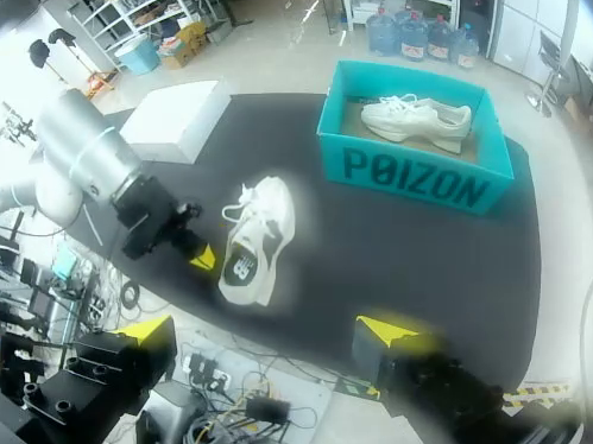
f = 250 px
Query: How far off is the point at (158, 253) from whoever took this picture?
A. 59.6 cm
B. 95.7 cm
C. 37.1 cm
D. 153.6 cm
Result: A. 59.6 cm
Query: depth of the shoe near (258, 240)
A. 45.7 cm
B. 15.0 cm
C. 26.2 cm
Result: A. 45.7 cm
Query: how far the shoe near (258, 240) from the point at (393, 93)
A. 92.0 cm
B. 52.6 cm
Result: B. 52.6 cm
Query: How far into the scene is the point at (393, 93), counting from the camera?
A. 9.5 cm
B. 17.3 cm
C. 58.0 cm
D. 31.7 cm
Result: C. 58.0 cm
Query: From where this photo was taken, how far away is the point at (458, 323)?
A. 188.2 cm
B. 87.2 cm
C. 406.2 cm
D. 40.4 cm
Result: D. 40.4 cm
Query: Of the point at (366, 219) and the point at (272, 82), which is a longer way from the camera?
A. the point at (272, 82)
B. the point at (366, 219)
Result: A. the point at (272, 82)
